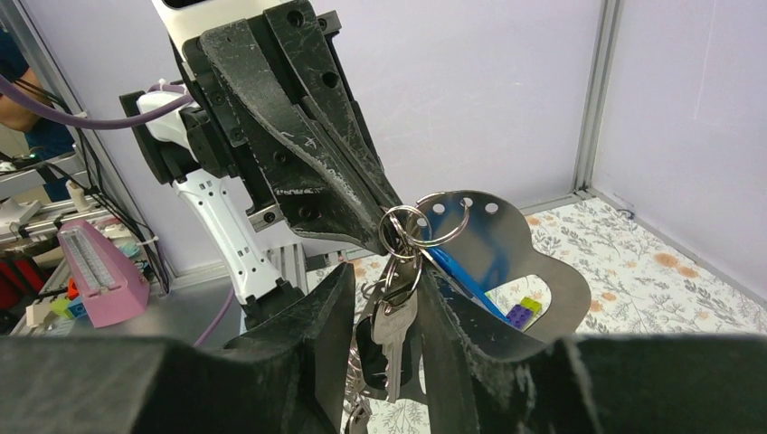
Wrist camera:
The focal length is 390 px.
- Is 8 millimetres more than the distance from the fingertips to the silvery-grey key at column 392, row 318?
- Nope.
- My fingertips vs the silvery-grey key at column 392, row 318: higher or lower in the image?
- Higher.
